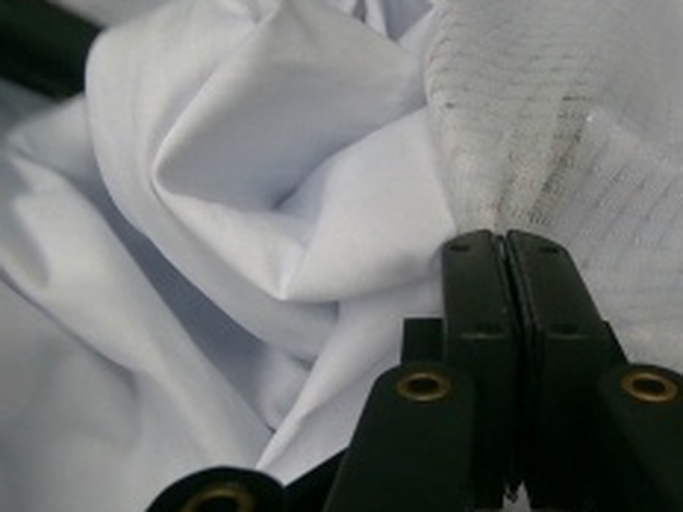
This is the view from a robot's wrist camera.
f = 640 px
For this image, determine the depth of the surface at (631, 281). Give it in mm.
197 millimeters
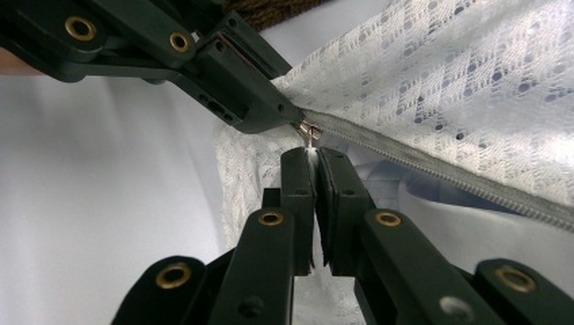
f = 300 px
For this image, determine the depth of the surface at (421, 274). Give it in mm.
50 millimeters
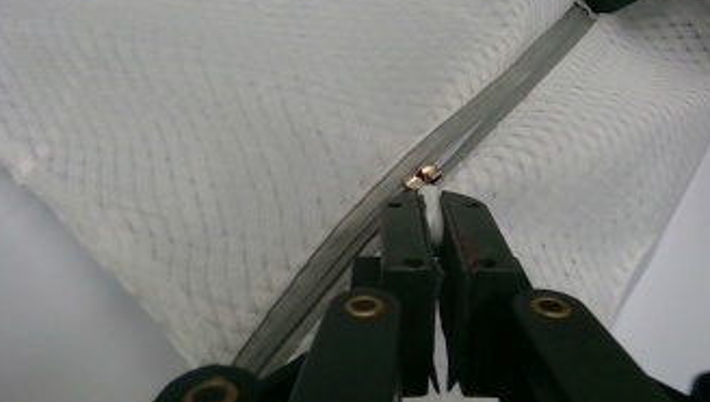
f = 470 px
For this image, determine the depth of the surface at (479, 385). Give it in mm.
77 millimeters
